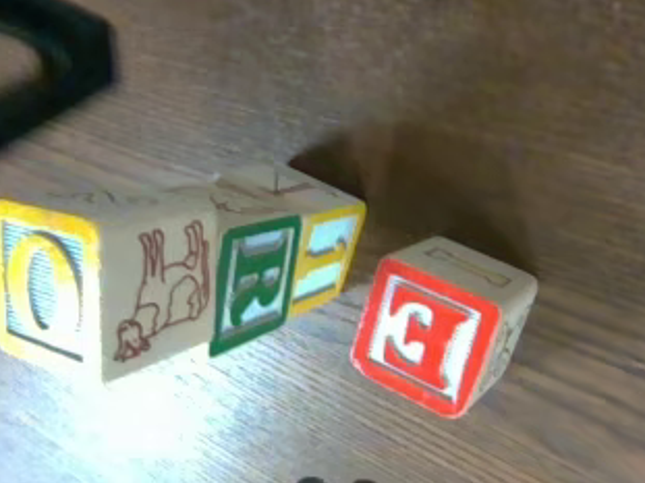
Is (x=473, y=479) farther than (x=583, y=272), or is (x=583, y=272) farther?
(x=473, y=479)

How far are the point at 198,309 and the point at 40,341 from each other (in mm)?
29

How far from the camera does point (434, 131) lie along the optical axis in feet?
0.567

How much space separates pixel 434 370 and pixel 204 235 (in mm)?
60

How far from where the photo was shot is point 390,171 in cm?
18.1

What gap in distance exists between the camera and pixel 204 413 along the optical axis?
0.233m

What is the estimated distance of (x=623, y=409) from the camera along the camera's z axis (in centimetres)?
15.8

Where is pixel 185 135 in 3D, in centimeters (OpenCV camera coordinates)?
(-4.4, -3.4, 21.8)

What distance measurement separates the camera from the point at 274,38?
0.194 metres

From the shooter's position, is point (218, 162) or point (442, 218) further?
point (218, 162)

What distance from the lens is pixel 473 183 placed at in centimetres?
16.9

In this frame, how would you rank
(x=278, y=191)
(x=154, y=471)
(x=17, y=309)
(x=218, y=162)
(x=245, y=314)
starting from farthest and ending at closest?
(x=154, y=471) → (x=218, y=162) → (x=278, y=191) → (x=245, y=314) → (x=17, y=309)

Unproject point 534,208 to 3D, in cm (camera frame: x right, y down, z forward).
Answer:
(5.1, -0.8, 16.2)

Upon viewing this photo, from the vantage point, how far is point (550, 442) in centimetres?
16.9

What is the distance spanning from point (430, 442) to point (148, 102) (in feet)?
0.459

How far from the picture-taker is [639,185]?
149mm

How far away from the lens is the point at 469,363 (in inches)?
5.69

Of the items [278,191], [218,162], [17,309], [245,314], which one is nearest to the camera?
[17,309]

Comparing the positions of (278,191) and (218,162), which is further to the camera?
(218,162)

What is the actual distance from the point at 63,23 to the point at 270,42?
67mm

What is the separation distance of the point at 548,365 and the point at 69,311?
0.113m

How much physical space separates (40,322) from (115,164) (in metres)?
0.124

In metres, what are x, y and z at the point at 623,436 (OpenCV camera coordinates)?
(0.073, 0.047, 0.159)
